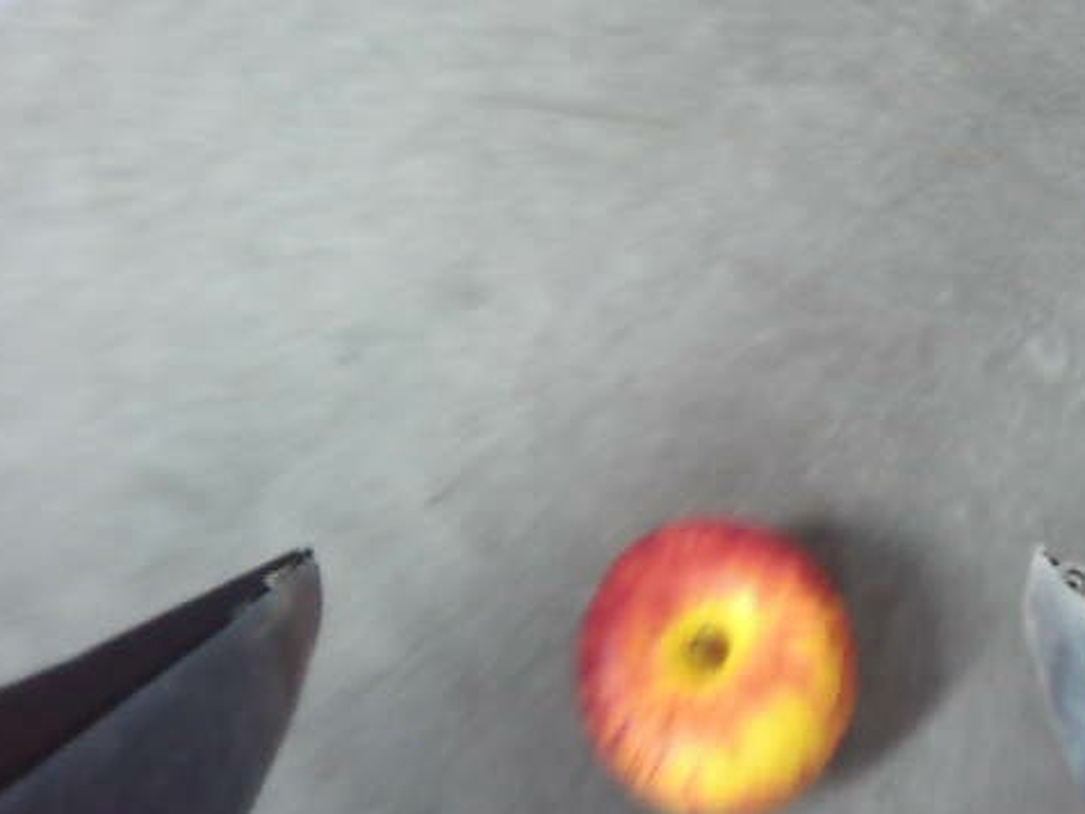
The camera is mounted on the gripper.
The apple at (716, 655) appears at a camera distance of 24 cm.
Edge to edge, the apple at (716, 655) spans 7 cm.
